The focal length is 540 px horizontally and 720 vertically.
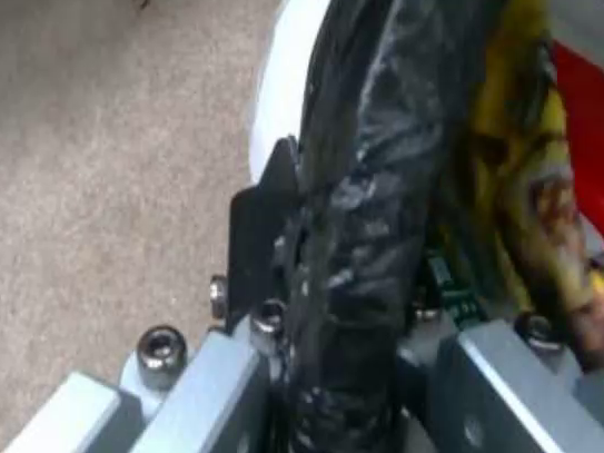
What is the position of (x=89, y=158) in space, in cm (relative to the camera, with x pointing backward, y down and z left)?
(-42.4, -4.1, 17.4)

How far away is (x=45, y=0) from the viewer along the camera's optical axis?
0.46m

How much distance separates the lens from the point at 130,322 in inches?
15.55

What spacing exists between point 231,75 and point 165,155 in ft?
0.24

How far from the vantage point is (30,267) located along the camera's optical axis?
0.40m

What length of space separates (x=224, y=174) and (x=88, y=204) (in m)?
0.11

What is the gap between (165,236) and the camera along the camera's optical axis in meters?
0.41

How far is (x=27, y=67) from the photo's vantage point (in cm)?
44.3

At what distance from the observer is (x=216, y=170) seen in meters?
0.42

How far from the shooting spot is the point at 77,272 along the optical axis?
0.40 meters

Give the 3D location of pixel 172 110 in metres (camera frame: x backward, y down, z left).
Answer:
(-0.431, -0.071, 0.106)

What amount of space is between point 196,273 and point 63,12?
221mm

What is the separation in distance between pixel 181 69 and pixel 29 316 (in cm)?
19.0

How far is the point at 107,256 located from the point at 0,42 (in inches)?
7.44

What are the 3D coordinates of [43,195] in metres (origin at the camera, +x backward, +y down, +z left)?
(-0.417, -0.018, 0.209)

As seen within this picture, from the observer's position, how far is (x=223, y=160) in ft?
1.37

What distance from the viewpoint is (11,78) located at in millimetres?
440

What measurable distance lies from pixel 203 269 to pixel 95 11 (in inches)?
8.08
